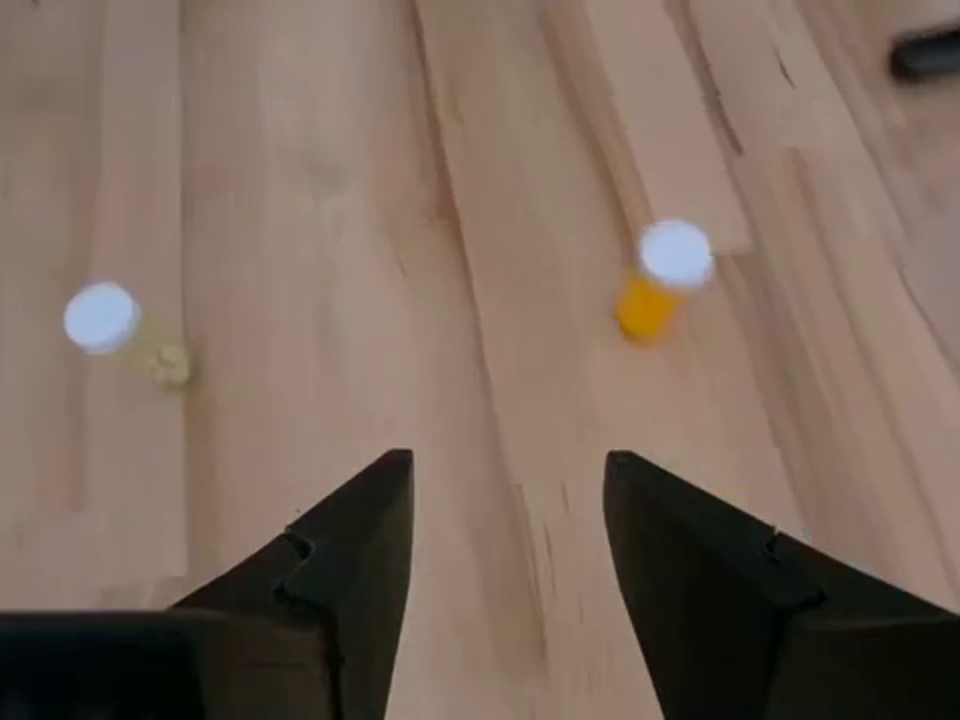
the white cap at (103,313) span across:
26 millimetres.
